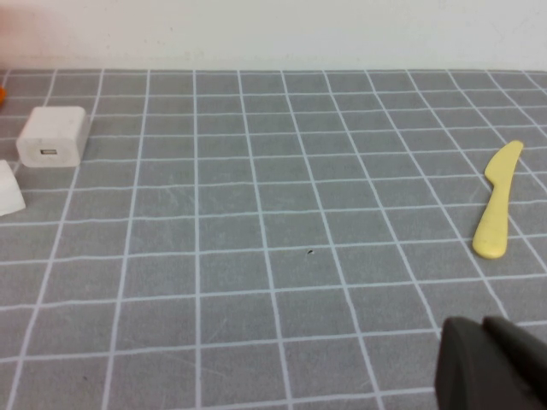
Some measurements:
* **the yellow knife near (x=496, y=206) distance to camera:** 43.6 centimetres.
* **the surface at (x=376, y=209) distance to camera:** 42.4 centimetres.
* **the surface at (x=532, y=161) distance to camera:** 50.1 centimetres.
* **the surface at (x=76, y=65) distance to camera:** 58.0 centimetres.
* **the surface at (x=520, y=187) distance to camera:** 46.6 centimetres.
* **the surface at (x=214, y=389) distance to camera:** 29.4 centimetres.
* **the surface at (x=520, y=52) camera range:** 63.6 centimetres.
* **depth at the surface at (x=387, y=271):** 37.3 centimetres.
